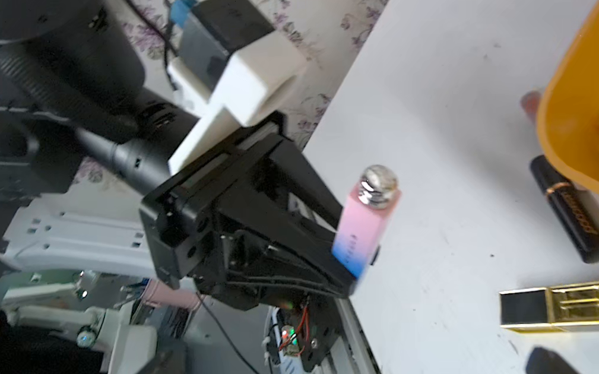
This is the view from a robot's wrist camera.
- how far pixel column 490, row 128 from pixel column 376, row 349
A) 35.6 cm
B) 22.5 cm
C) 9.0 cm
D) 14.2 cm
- B
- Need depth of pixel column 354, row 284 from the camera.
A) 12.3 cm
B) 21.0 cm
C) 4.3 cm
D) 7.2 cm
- B
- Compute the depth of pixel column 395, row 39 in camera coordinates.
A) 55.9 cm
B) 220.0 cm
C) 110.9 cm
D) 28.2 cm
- A
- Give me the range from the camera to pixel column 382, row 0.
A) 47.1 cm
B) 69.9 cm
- B
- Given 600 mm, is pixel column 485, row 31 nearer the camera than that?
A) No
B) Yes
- B
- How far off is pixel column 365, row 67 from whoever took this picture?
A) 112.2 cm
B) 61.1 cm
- B
